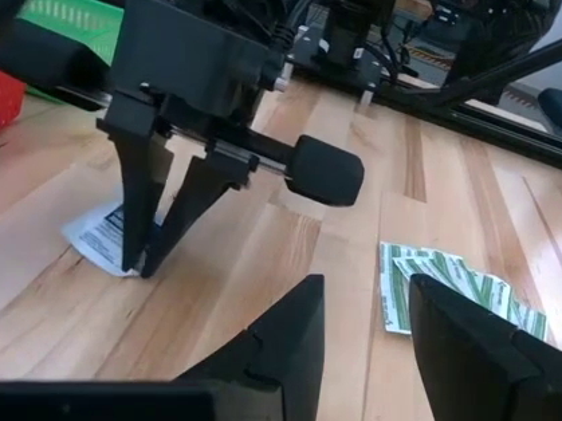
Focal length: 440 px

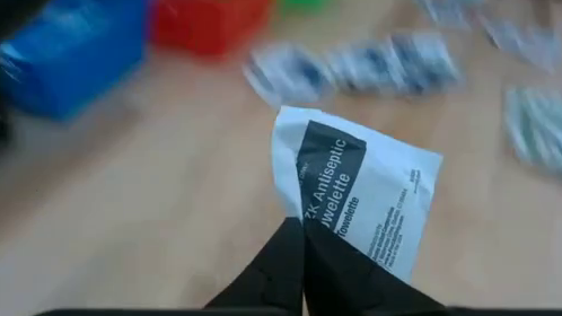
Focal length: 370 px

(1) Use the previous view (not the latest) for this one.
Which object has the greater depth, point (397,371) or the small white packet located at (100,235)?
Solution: The small white packet located at (100,235)
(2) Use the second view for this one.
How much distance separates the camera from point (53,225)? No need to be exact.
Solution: 19cm
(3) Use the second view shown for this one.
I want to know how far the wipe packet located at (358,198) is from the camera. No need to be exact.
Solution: 11cm
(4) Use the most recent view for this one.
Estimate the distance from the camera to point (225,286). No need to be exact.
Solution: 17cm
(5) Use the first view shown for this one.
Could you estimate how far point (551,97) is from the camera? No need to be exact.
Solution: 232cm
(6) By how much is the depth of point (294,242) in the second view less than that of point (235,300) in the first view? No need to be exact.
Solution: 16cm
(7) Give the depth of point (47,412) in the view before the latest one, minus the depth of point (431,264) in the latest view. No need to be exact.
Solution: -16cm
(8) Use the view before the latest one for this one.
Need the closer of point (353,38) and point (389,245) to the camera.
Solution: Point (389,245)
